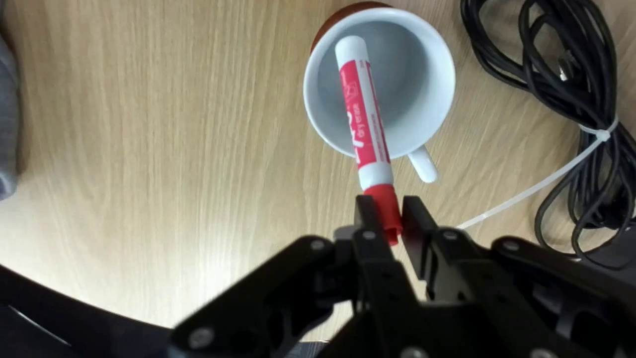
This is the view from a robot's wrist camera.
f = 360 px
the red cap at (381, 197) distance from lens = 17 centimeters
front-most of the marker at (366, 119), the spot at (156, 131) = The marker at (366, 119)
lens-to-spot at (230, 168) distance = 36 centimeters
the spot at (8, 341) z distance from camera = 86 centimeters
